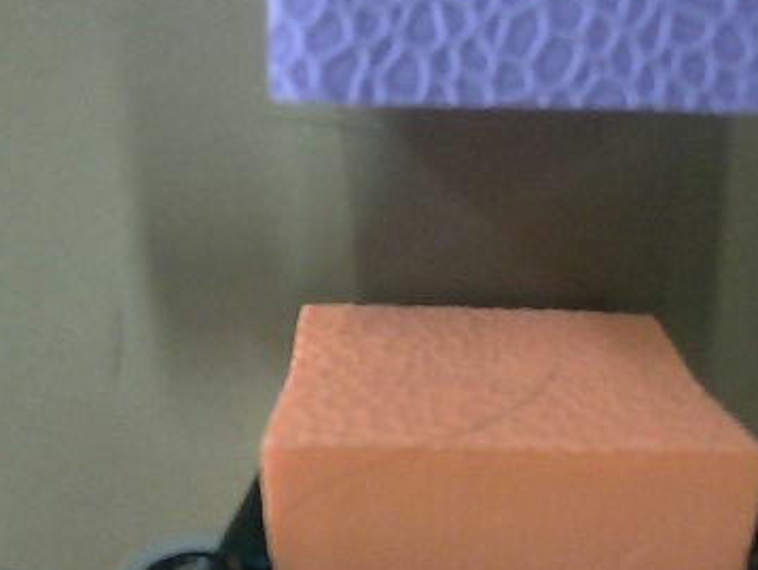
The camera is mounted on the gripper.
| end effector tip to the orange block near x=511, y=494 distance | 45 millimetres |
